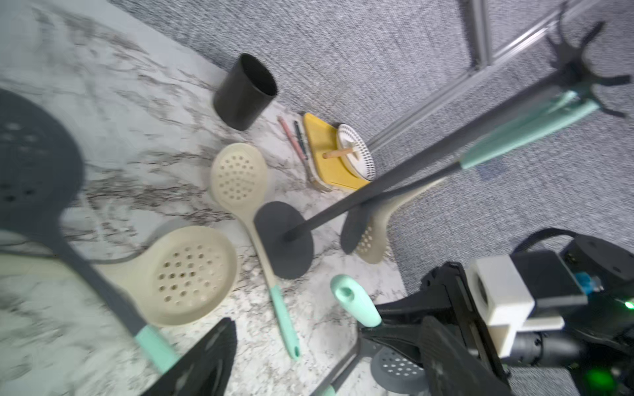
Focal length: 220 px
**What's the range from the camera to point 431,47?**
approximately 586mm

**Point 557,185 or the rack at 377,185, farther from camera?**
point 557,185

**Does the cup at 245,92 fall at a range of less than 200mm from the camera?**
nope

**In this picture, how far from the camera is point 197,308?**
approximately 232mm

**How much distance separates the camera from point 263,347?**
approximately 299mm

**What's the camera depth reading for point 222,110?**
approximately 391mm

